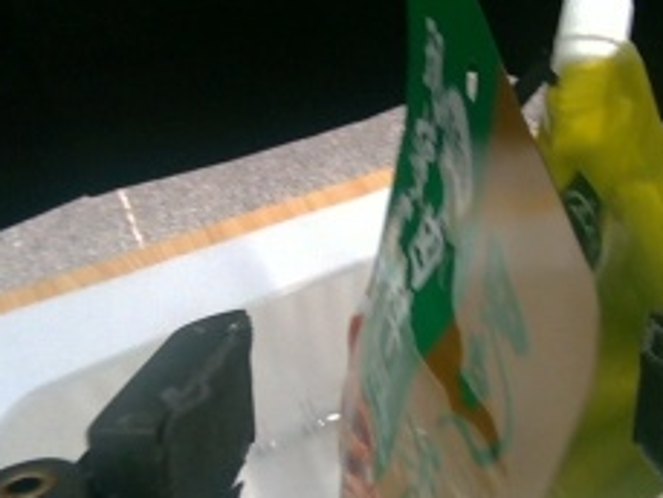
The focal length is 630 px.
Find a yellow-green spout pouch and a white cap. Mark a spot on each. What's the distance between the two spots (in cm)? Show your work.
Yellow-green spout pouch: pixel (621, 189), depth ≈ 14.9 cm
White cap: pixel (589, 7), depth ≈ 17.1 cm
Difference across the image ≈ 5.4 cm
Depth difference = 17.1 − 14.9 = 2.2 cm
Total distance = √(difference across the image² + depth difference²) = √(5.4² + 2.2²) = 5.8 cm
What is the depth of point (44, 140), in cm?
111.3
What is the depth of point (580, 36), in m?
0.17
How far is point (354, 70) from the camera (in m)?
1.34
